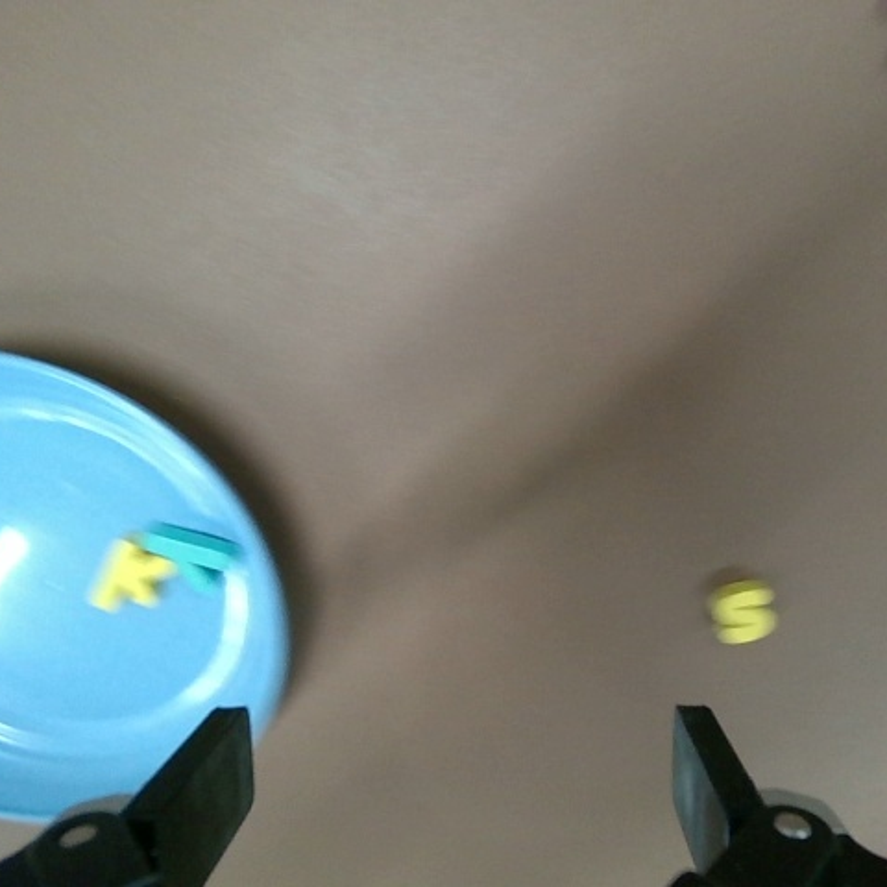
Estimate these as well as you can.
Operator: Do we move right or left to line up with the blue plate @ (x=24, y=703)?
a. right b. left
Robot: b. left
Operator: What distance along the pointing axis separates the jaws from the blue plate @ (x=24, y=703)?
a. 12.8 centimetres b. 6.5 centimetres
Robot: a. 12.8 centimetres
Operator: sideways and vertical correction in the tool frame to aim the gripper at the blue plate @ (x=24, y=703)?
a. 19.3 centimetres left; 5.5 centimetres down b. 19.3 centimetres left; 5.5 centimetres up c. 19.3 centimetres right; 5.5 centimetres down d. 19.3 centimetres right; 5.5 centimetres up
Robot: a. 19.3 centimetres left; 5.5 centimetres down
